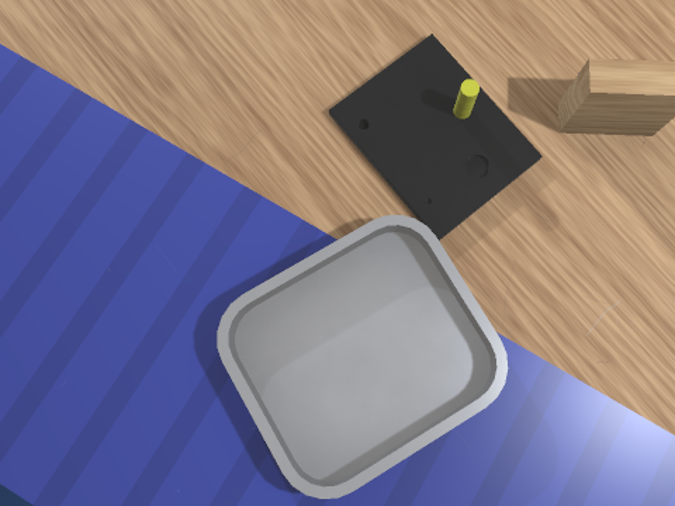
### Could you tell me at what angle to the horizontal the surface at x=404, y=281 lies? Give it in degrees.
0

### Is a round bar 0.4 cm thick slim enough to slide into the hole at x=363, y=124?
Yes.

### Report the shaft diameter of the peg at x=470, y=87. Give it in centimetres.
1.3

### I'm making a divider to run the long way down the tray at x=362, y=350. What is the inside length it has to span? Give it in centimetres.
14.6

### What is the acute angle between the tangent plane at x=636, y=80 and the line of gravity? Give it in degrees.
90

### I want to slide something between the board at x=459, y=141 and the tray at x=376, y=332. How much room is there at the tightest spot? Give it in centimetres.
0.4

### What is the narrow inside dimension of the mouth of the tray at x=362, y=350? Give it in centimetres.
12.7

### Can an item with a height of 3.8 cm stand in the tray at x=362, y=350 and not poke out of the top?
No.

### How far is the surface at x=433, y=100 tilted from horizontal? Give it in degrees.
0

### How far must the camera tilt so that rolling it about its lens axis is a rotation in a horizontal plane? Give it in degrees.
12

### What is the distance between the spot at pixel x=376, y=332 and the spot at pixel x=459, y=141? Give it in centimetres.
14.9

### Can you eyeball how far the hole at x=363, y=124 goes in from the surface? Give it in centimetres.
0.5

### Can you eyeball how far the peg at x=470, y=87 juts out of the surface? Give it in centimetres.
3.7

